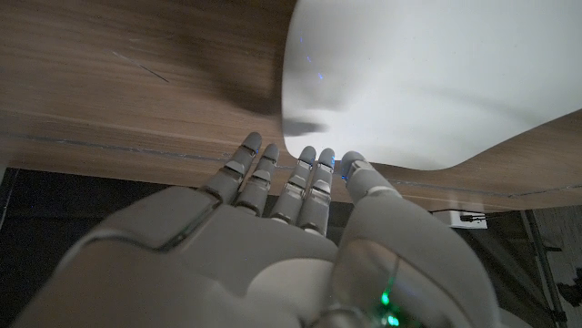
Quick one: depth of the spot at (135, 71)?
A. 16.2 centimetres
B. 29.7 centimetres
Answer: A
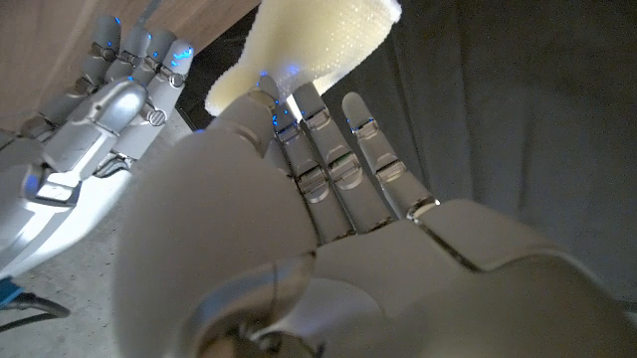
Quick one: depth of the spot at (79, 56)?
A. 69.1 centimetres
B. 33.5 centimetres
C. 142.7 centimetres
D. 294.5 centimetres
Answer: B
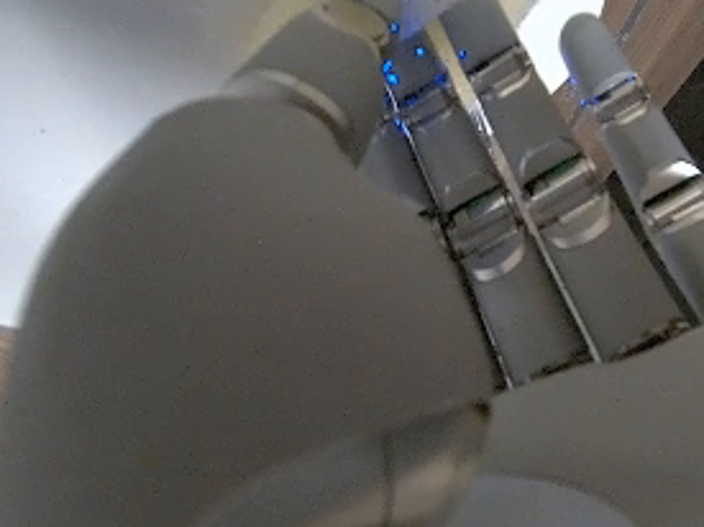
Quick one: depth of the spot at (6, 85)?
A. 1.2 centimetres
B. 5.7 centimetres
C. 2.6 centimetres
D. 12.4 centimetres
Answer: D
